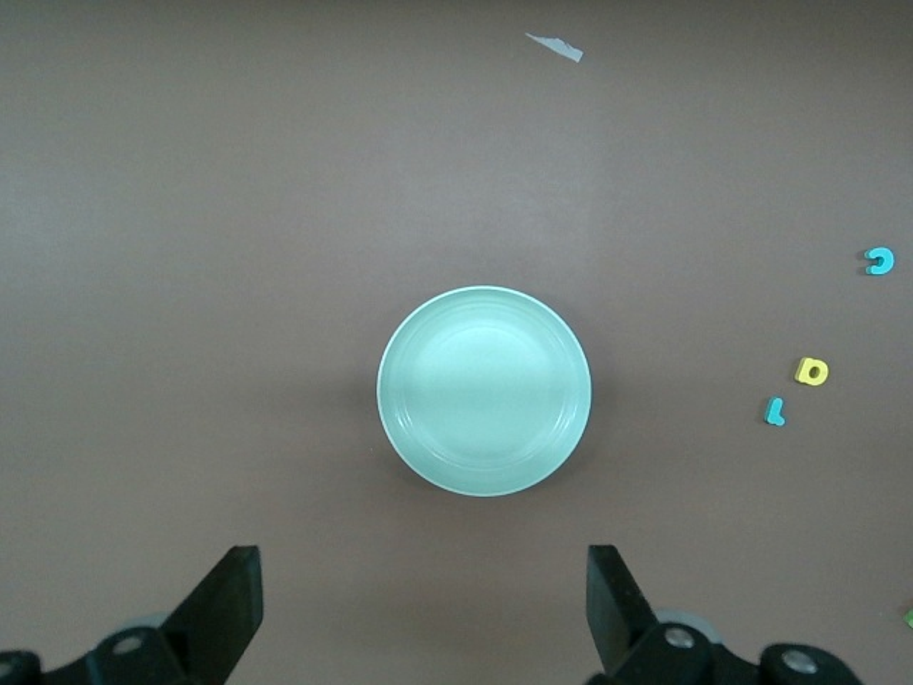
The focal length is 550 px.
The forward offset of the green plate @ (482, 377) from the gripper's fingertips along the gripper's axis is 0.366 m.
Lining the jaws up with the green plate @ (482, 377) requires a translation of 0.031 m to the right and 0.003 m up.
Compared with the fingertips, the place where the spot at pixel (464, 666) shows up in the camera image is lower.
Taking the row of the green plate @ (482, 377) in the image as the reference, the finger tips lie below it.
